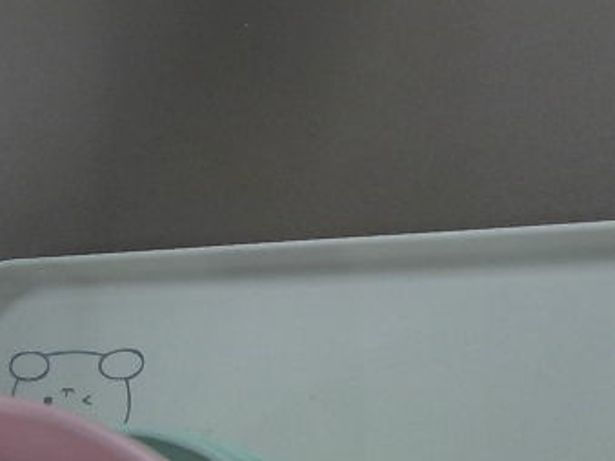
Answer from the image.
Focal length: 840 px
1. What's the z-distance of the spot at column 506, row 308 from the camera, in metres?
0.290 metres
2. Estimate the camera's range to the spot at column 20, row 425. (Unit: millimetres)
180 millimetres
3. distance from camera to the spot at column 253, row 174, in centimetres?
33.1 centimetres
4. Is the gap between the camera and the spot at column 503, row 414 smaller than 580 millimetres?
Yes
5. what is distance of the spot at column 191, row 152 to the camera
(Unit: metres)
0.341 metres
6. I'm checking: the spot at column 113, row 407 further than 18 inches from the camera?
No
